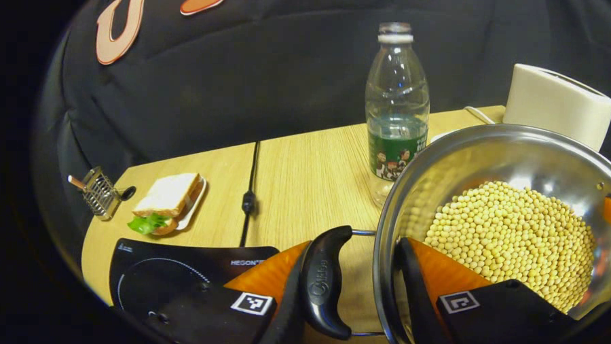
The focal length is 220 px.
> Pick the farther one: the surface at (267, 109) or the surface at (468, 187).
surface at (267, 109)
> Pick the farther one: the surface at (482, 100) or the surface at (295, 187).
surface at (482, 100)
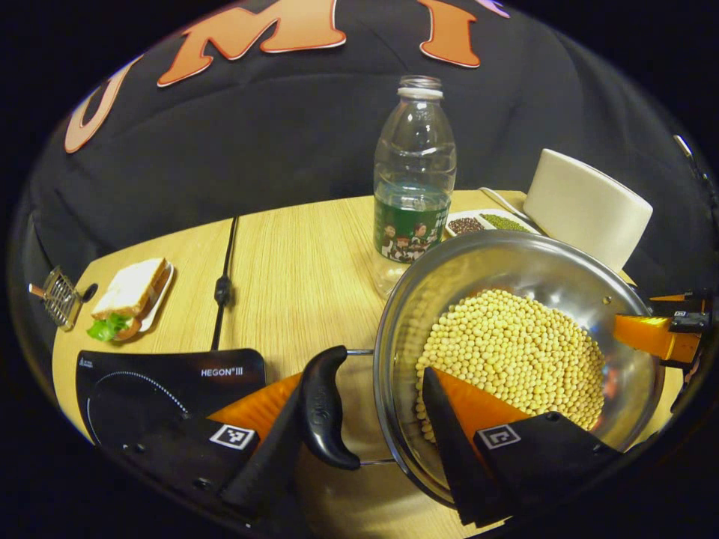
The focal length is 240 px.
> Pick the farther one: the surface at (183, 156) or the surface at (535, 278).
surface at (183, 156)
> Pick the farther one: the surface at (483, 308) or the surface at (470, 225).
surface at (470, 225)
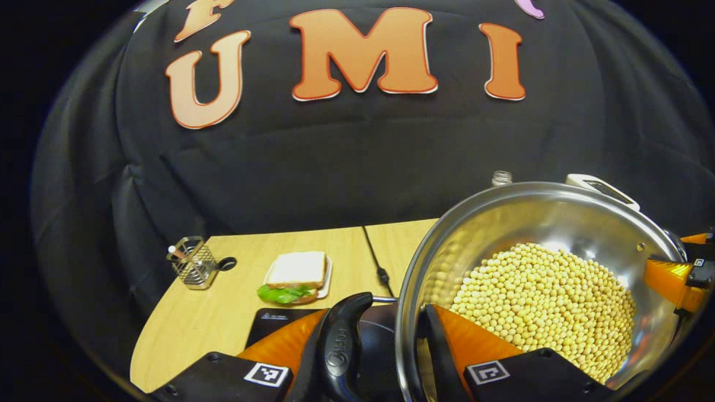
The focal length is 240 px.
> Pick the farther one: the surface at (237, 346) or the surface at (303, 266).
surface at (303, 266)
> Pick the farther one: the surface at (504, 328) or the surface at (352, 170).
surface at (352, 170)
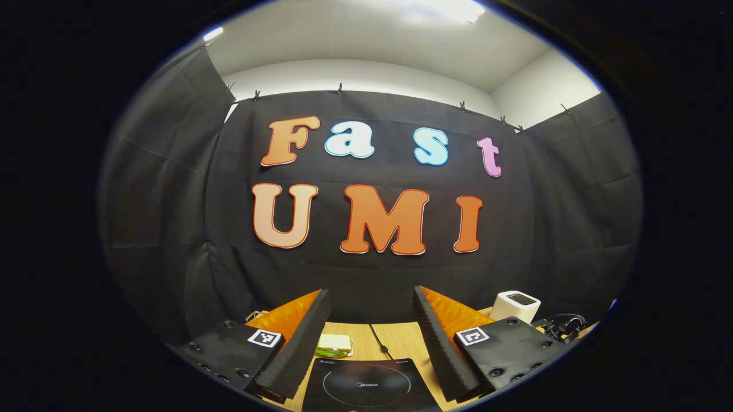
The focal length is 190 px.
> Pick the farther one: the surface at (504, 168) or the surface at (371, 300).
surface at (504, 168)
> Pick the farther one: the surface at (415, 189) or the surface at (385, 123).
surface at (385, 123)
